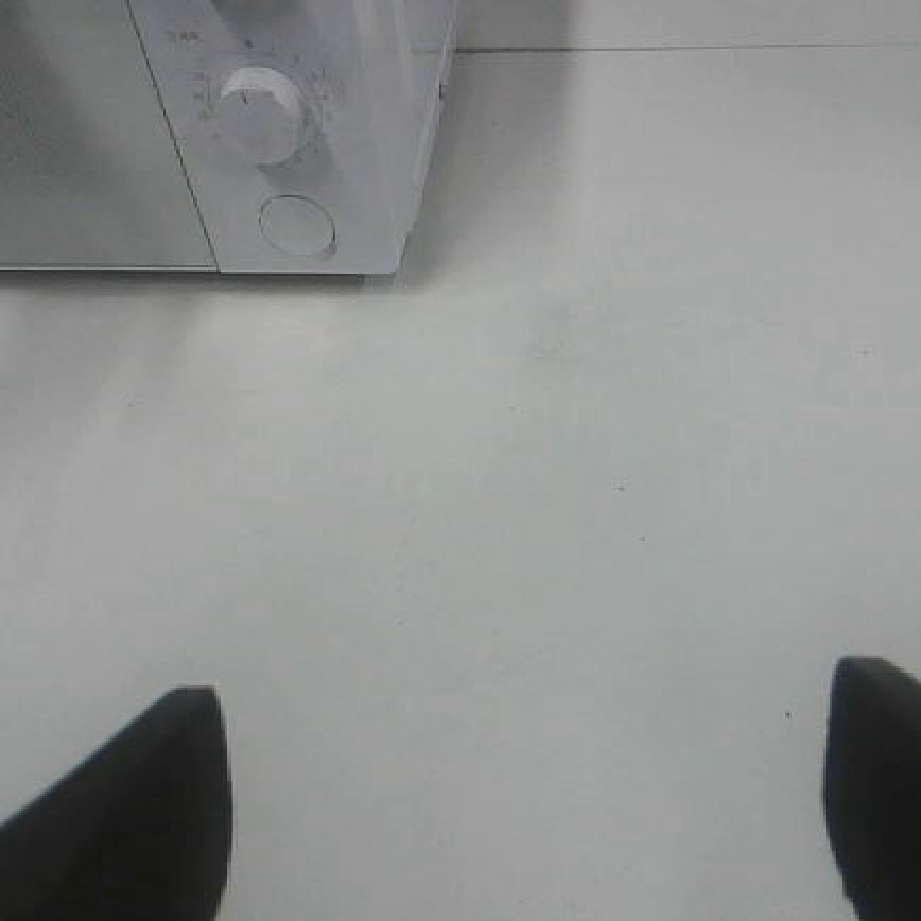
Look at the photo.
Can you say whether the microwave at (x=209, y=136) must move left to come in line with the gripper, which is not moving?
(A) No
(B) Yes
(A)
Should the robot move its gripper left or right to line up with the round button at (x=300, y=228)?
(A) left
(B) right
(A)
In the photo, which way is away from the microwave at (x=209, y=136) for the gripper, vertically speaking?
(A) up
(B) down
(B)
